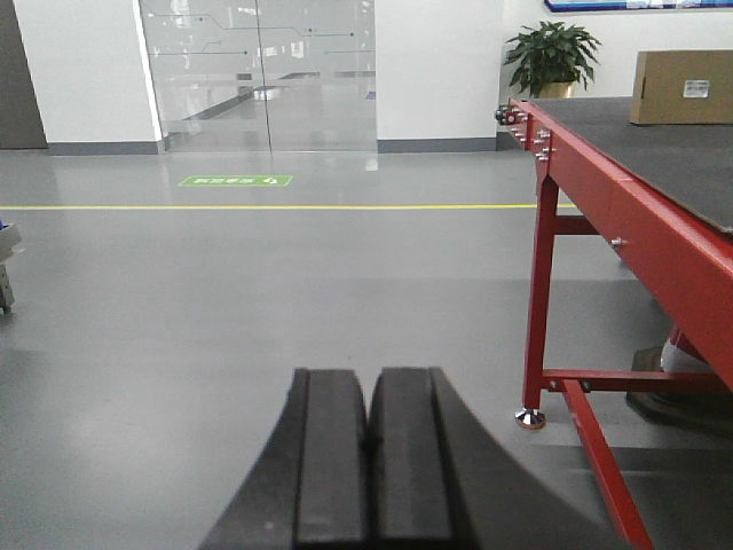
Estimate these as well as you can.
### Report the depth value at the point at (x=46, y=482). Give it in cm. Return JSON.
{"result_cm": 135}

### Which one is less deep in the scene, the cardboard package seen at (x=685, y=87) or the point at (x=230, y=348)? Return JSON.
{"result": "cardboard package seen at (x=685, y=87)"}

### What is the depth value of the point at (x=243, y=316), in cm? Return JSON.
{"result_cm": 205}

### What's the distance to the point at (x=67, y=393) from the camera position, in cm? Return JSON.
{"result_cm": 166}

